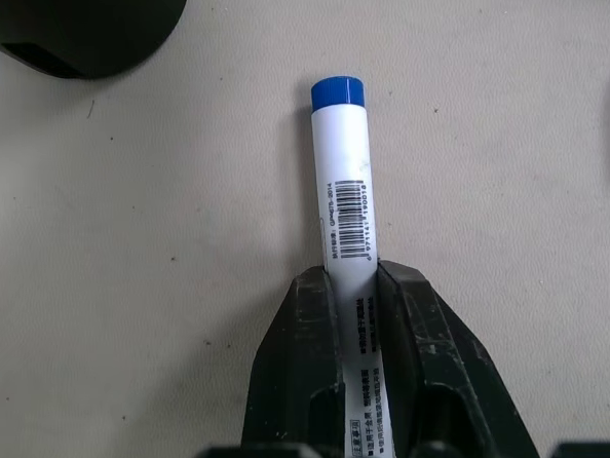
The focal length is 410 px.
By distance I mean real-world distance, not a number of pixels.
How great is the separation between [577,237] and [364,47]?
7.7 centimetres

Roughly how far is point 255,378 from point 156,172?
0.069m

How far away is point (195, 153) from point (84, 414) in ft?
0.253

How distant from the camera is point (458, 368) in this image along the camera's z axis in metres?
0.063

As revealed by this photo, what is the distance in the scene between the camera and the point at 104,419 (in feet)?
0.357

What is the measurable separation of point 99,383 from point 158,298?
28 mm

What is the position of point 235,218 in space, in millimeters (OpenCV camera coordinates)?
(-19, -3, 110)

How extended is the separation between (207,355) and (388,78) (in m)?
0.089

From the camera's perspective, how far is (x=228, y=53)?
0.372ft

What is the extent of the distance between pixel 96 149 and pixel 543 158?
0.124 m

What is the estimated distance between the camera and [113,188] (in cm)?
11.3

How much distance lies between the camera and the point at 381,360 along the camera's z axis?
9.3 centimetres

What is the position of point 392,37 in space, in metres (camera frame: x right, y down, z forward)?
(0.024, -0.053, 0.111)

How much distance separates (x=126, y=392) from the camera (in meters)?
0.109

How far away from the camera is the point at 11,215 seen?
4.49 inches

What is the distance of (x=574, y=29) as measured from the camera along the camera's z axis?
4.36 inches

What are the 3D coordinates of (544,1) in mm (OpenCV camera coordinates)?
(67, -63, 111)

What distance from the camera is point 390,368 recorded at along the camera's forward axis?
7.9 cm
